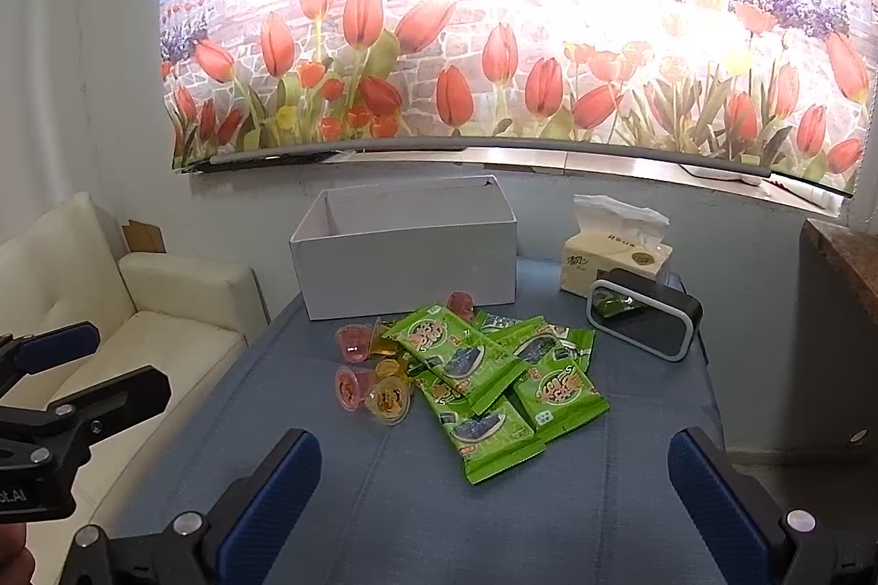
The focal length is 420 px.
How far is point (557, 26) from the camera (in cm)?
51.9
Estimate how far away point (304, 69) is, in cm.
62.0
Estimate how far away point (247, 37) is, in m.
0.589
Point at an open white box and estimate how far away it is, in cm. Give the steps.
Pixel: (406, 257)
Endpoints: (292, 257), (517, 237)
Size in the image = sqrt((517 - 292)^2 + (257 - 237)^2) = 226 px
Real size: about 28.4 cm
Depth = focal length * real size / size in the image = 420 * 28.4 / 226 = 52.8 cm
